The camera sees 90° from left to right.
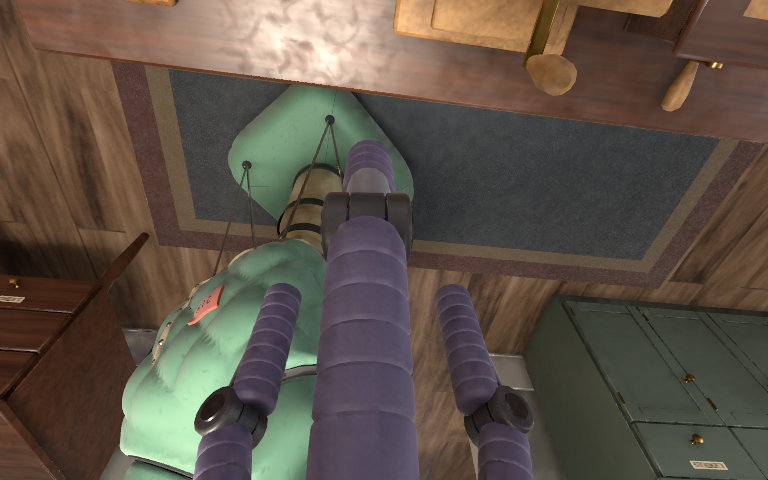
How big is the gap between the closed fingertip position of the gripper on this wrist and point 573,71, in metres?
0.208

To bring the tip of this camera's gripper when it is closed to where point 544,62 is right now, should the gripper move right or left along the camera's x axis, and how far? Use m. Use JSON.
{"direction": "right", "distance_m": 0.112}

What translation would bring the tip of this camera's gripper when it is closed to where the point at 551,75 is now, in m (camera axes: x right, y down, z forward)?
(0.113, -0.118, 0.114)

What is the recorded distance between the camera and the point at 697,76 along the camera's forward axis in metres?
0.487

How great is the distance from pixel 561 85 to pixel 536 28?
2.54 inches

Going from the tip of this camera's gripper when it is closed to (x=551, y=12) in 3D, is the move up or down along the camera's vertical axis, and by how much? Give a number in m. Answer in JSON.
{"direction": "up", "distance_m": 0.175}

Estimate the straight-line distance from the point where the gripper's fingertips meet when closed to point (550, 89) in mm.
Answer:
200

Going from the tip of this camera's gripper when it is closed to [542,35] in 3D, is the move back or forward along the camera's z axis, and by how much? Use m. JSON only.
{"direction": "forward", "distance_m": 0.150}

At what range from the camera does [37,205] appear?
4.759 ft

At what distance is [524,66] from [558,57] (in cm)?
4.7

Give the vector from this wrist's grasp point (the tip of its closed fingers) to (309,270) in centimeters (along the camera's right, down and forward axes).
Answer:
(-10.8, 3.5, 45.0)

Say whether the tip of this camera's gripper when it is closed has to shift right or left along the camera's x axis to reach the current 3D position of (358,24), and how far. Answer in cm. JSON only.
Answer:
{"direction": "left", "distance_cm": 2.4}

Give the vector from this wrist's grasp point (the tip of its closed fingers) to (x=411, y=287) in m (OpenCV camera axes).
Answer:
(0.130, 0.203, 1.597)

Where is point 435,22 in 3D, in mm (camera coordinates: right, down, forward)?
(51, -217, 381)

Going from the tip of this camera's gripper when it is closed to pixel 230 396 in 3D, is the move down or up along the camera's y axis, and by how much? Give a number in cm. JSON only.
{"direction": "down", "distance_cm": 3.2}

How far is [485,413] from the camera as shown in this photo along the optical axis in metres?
0.110

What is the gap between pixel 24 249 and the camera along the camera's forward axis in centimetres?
156.8

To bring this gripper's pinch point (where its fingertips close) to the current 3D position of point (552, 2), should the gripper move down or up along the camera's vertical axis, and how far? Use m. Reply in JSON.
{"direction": "up", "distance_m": 0.180}

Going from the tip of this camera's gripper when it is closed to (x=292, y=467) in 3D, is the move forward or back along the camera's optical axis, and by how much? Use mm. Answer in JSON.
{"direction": "forward", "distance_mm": 245}

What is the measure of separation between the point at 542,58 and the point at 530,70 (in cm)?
1.5
